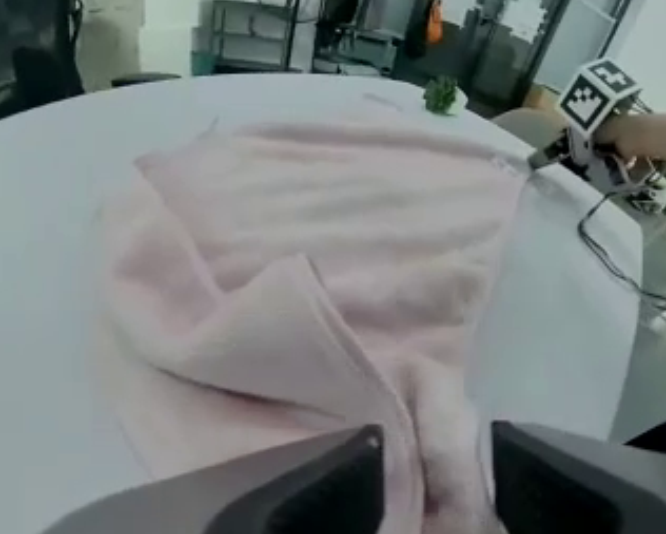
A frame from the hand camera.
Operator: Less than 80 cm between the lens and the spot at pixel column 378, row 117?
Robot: yes
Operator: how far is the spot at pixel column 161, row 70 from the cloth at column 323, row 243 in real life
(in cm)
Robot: Around 319.5 cm.
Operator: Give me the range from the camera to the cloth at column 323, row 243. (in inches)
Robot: The depth is 9.1 in.
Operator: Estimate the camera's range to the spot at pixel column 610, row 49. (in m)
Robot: Roughly 2.528 m.
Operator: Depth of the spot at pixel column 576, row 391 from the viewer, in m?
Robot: Its depth is about 0.158 m.
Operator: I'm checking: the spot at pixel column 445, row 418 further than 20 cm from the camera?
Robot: no
